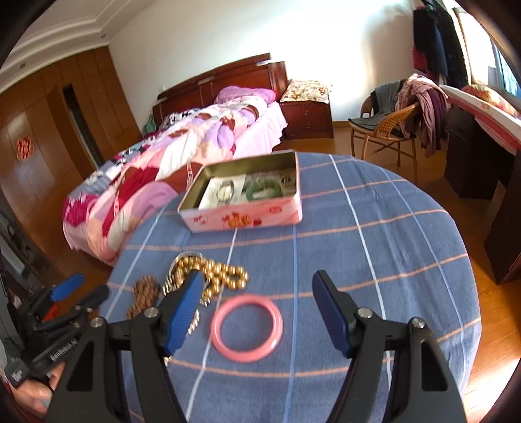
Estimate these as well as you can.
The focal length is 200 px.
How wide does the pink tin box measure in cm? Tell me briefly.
20.8 cm, roughly.

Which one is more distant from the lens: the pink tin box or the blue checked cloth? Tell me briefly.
The farther one is the pink tin box.

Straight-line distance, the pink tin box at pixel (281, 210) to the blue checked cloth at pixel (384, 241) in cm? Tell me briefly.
14.8 cm

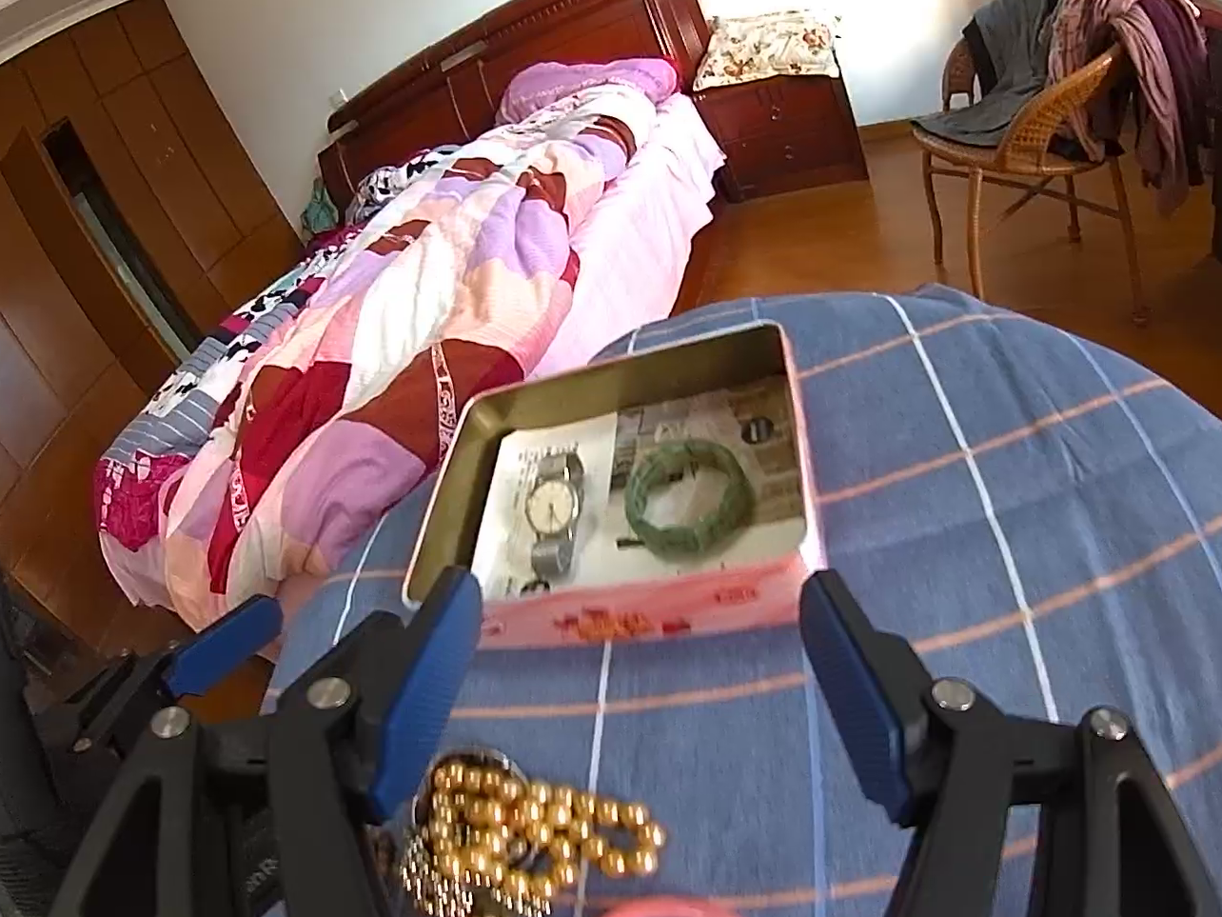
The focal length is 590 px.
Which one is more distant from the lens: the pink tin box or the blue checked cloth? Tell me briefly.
The farther one is the pink tin box.

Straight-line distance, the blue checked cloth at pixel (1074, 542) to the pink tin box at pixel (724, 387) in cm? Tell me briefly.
21.2 cm

